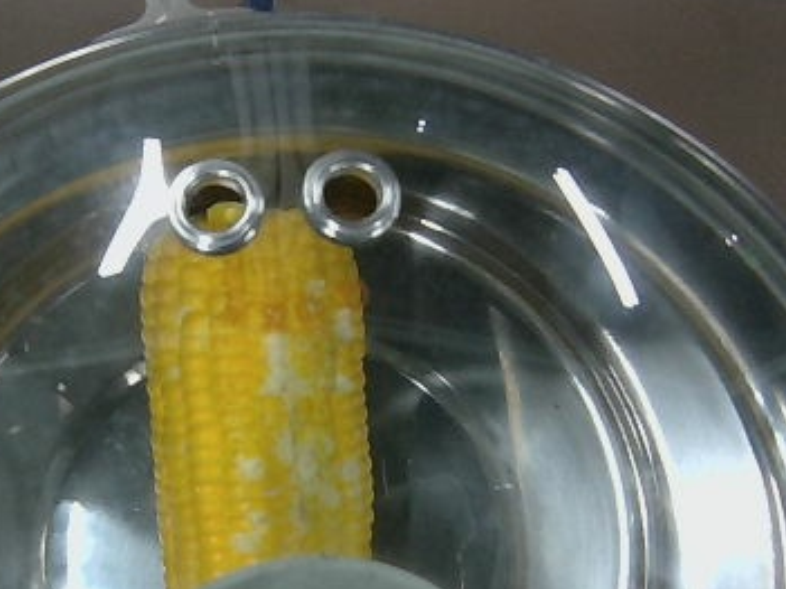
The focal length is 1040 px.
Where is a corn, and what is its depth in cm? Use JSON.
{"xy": [256, 343], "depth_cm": 22.4}
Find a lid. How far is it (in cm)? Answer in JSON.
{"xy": [648, 455], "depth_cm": 24.5}
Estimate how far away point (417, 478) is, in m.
0.29
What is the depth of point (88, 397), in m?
0.28
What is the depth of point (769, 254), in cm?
19.6
